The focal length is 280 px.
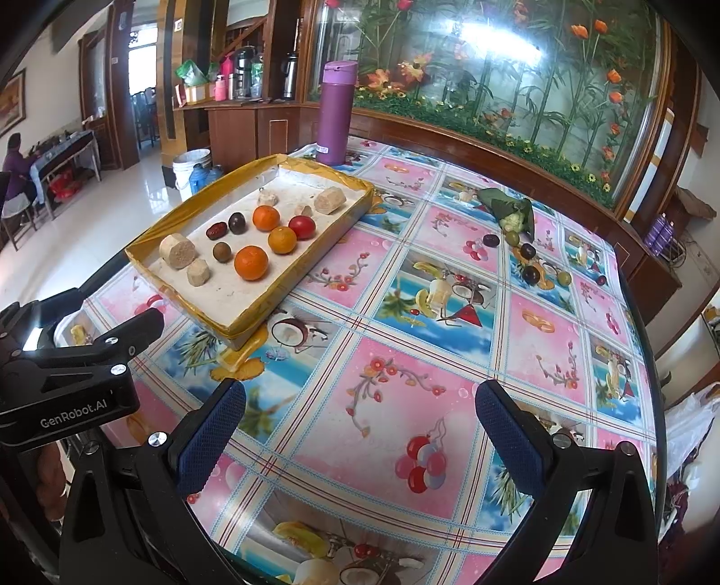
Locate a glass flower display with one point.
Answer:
(495, 81)

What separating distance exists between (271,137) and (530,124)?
1.361 metres

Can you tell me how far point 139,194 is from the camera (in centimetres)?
182.7

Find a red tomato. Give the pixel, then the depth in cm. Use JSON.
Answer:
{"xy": [302, 226], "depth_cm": 31.2}

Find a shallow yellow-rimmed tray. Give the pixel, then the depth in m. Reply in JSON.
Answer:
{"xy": [288, 288], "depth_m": 0.258}

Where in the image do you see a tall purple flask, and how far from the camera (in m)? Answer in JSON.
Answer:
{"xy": [334, 115], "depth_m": 0.436}

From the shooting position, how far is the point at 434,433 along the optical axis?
7.62 inches

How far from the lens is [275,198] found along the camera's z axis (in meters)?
0.368

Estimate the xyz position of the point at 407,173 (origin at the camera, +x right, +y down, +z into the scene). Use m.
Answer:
(0.102, -0.262, 0.525)

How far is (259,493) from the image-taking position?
142 millimetres

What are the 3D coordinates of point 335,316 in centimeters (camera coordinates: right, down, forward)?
(-2.1, 1.5, 26.0)

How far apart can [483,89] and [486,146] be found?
30.5 centimetres

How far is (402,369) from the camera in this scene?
23.1cm

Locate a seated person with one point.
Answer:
(16, 173)

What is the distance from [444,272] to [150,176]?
3153mm

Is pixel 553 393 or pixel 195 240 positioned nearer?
pixel 553 393

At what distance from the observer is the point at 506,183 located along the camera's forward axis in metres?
1.104

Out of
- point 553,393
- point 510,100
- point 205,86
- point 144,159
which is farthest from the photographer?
point 144,159

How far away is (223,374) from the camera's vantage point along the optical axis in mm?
201

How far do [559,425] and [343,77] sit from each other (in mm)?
597

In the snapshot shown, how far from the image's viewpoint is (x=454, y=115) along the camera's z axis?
3.458 feet

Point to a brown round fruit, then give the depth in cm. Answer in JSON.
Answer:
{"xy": [222, 250], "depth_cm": 27.6}

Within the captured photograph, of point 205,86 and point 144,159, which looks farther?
point 144,159
